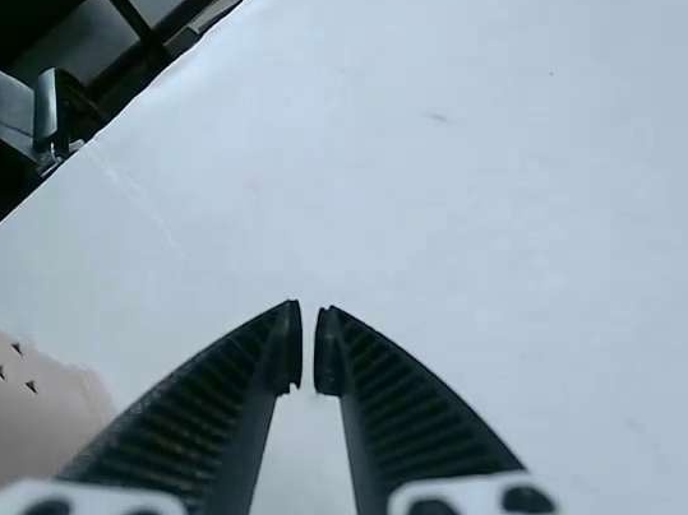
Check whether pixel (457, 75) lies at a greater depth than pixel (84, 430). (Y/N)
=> Y
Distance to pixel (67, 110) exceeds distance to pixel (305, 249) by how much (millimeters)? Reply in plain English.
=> Pixel (67, 110) is farther from the camera than pixel (305, 249) by 513 mm.
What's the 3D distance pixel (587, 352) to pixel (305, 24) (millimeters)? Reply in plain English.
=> distance from pixel (587, 352) to pixel (305, 24) is roughly 283 mm
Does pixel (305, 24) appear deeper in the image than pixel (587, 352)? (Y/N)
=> Y
